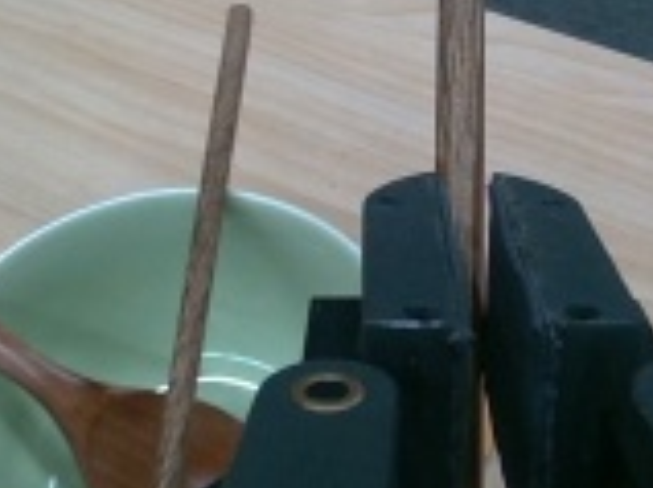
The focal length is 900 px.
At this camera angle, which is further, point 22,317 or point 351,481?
point 22,317

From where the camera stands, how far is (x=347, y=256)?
0.751 ft

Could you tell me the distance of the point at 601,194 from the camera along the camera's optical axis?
31.9 centimetres

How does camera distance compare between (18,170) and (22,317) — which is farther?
(18,170)

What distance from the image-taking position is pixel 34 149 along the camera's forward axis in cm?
35.1

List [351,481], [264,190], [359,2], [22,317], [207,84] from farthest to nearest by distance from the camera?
[359,2]
[207,84]
[264,190]
[22,317]
[351,481]

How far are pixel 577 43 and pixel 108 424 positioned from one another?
0.811ft

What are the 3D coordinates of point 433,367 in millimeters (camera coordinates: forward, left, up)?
(76, -9, -10)

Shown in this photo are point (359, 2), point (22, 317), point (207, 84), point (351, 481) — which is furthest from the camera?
point (359, 2)

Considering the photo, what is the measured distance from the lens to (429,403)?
7.7 cm

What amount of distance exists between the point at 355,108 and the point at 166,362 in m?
0.134

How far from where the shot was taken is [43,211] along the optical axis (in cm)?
33.2

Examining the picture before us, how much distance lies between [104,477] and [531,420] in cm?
16.8

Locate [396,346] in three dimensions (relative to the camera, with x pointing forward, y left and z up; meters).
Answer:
(0.076, -0.006, -0.009)

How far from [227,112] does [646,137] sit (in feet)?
0.565

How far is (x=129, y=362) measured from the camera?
268 millimetres

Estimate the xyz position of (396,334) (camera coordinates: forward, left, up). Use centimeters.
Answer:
(7.5, -0.6, -0.8)

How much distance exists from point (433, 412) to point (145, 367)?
0.203 m

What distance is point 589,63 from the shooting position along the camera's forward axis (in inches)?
14.13

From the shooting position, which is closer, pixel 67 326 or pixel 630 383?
pixel 630 383

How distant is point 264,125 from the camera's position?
35.0 centimetres

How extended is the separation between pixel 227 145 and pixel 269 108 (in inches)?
4.57

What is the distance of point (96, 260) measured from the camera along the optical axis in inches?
9.81
